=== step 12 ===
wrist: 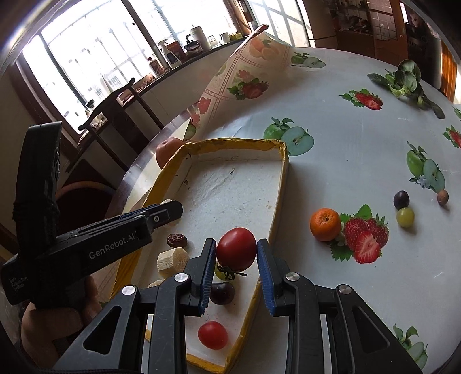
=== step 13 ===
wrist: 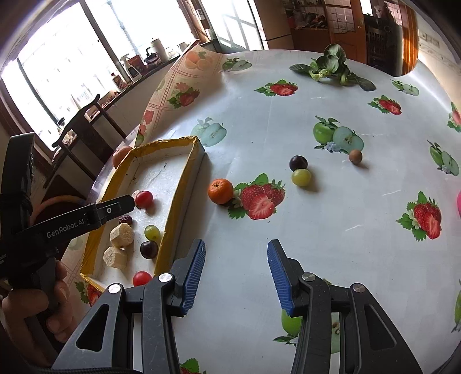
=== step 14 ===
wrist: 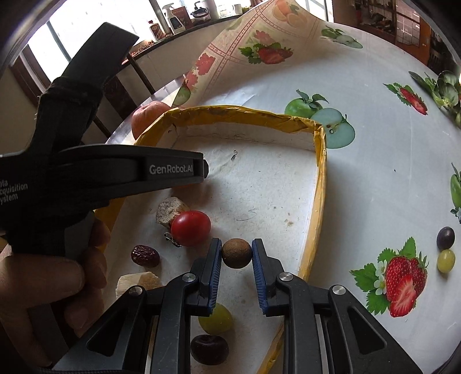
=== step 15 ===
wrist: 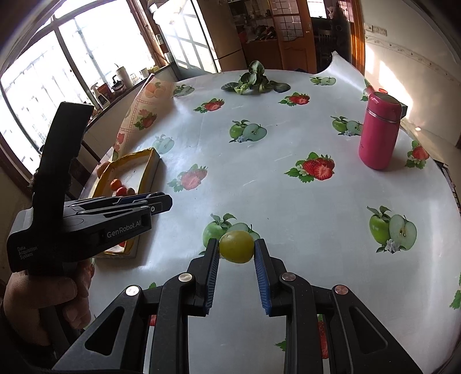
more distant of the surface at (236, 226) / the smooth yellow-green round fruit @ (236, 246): The surface at (236, 226).
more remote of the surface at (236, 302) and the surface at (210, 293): The surface at (236, 302).
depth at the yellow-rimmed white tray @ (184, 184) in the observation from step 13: 25.5 cm.
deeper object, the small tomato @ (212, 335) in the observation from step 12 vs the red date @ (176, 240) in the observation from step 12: The red date.
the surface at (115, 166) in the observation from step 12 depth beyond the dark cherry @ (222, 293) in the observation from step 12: 79.0 cm.
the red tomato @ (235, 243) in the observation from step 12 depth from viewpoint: 11.7 cm.
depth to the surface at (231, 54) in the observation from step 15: 133.6 cm.
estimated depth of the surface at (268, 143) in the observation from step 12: 24.7 cm.
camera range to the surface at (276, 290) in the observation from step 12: 7.3 cm.
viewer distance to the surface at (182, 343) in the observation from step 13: 15.1 cm.
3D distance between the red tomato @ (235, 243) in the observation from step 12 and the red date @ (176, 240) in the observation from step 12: 13.7 cm.
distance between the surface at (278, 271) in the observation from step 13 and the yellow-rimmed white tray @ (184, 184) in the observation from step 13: 20.1 cm.
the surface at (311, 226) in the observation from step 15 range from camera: 23.3 cm.
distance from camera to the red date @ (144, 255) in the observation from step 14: 13.9 cm.
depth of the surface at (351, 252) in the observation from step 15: 19.0 cm.
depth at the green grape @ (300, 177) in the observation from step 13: 21.8 cm.
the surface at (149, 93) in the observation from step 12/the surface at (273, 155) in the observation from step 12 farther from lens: The surface at (149, 93) in the observation from step 12.
